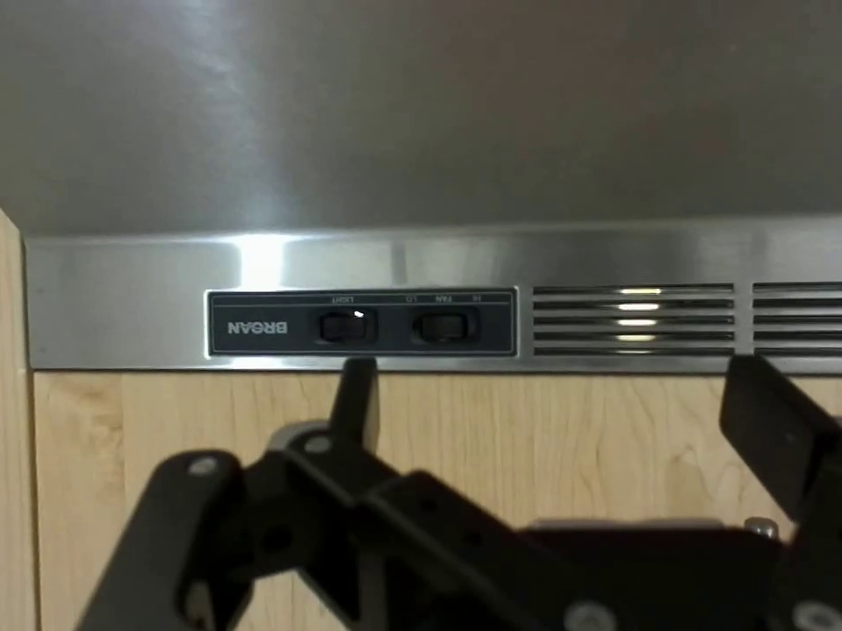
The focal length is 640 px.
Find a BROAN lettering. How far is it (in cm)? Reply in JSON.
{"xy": [256, 327], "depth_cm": 29.9}
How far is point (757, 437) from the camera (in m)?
0.145
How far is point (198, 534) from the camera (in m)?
0.091
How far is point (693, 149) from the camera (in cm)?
22.1
